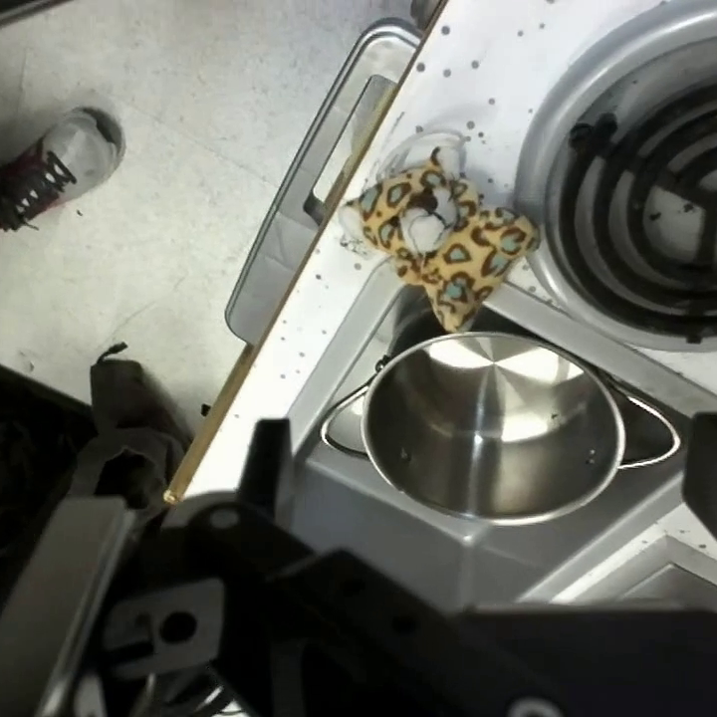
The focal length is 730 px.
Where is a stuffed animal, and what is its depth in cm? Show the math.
Position in the image: (454, 242)
Edge pixels: (389, 177), (497, 286)
Size in pixels = √((497 - 389)² + (286 - 177)²) = 153 px
Real size ≈ 5.7 cm
Distance = focal length × real size / size in pixels = 730 × 5.7 / 153 = 27.2 cm
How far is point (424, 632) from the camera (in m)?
0.080
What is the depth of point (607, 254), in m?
0.270
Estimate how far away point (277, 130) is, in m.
0.889
